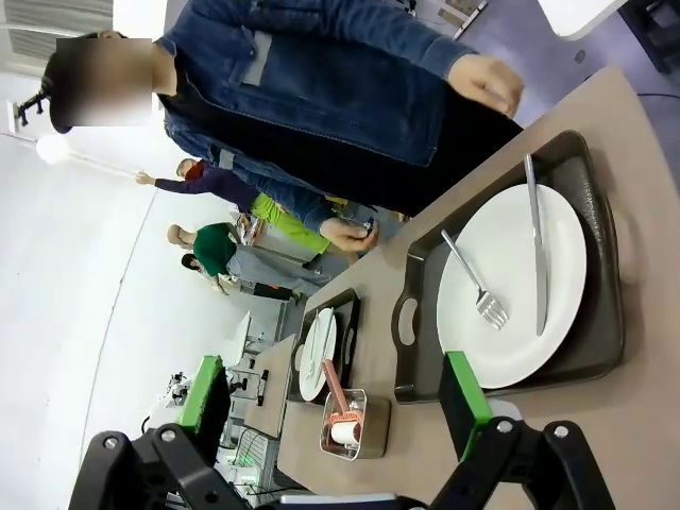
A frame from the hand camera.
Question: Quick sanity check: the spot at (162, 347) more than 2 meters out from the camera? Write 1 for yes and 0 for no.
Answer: 1

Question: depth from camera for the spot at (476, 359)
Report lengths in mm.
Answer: 471 millimeters

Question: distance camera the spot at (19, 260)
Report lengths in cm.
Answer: 368.1 centimeters

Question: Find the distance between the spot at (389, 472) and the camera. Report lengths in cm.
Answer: 57.3 centimeters

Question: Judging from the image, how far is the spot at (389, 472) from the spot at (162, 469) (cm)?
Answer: 58.5 centimeters

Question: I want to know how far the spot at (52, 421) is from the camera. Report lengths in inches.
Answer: 126.9 inches

